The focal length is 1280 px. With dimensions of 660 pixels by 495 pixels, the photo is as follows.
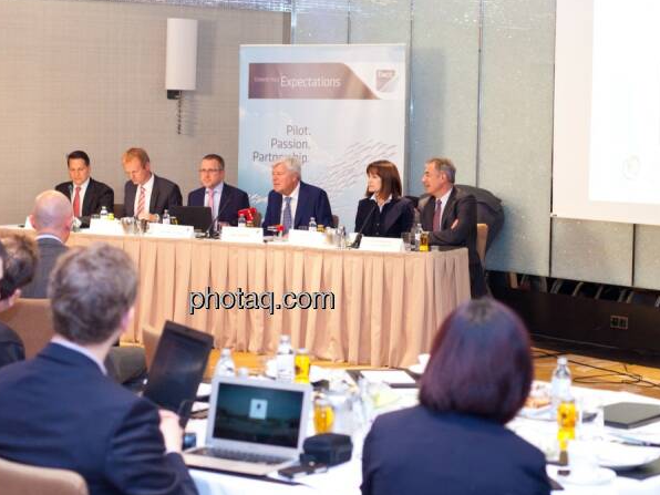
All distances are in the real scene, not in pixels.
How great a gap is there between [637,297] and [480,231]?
1.24m

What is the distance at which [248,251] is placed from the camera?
839cm

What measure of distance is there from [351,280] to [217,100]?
3996mm

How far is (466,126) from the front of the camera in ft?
33.6

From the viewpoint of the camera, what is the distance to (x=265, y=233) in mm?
8771

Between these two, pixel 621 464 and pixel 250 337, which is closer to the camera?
pixel 621 464

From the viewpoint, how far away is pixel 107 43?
10.9 m

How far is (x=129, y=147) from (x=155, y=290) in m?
2.74

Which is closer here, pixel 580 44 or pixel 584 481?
pixel 584 481

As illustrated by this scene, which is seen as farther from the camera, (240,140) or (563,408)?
(240,140)

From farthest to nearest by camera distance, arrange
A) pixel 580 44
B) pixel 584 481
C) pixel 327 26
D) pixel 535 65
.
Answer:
pixel 327 26, pixel 535 65, pixel 580 44, pixel 584 481

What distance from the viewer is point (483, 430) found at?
2511mm

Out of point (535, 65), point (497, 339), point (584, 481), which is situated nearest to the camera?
point (497, 339)

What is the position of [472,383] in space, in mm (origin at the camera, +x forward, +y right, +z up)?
(2491, 273, -262)

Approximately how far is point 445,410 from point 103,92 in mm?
8779

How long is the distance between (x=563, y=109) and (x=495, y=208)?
167cm

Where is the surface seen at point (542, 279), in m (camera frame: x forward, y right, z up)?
(9.90, 1.62, -0.24)

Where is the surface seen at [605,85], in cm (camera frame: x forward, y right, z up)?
(809, 172, 101)

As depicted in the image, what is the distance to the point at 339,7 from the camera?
11359mm

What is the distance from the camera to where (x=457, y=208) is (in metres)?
8.34

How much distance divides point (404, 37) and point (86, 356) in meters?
8.35

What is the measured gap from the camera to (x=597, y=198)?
8.23 meters

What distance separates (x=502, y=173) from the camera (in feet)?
32.9
